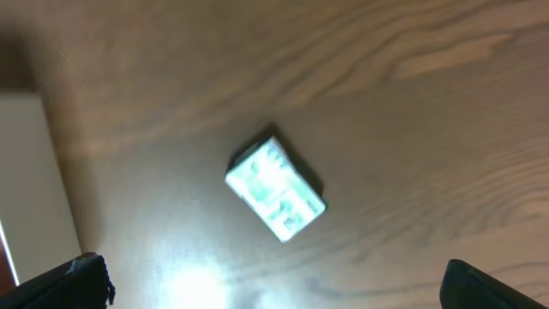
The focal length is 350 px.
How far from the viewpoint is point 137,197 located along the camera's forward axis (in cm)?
34.3

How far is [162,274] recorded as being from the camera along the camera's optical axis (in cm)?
35.8

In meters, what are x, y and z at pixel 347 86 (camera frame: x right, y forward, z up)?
(0.070, 0.337, 0.066)

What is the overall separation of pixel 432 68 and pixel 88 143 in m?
0.342

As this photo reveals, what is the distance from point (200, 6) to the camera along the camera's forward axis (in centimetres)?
31.7

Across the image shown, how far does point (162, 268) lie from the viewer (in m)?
0.357

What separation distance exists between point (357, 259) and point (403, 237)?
0.053m

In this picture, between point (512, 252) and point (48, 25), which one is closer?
point (48, 25)

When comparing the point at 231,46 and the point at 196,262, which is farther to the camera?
the point at 196,262

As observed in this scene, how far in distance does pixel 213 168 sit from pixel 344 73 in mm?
157

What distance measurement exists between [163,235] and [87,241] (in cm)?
7.7

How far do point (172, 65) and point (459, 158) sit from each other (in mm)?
299

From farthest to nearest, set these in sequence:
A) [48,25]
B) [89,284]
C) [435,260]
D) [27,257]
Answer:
[435,260], [48,25], [27,257], [89,284]

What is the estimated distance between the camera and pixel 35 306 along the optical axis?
68mm

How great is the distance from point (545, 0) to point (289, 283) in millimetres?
377

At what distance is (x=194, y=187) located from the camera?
34.5 centimetres

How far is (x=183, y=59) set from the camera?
12.75 inches

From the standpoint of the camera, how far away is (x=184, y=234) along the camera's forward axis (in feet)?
1.157

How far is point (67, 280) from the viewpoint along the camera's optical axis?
0.079m

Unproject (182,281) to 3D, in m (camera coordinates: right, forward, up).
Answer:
(-0.097, 0.361, -0.134)

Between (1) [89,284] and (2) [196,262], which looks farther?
(2) [196,262]

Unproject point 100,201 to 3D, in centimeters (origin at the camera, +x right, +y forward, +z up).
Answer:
(-17.4, 34.1, -4.7)

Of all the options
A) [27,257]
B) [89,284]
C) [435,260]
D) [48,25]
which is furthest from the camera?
[435,260]
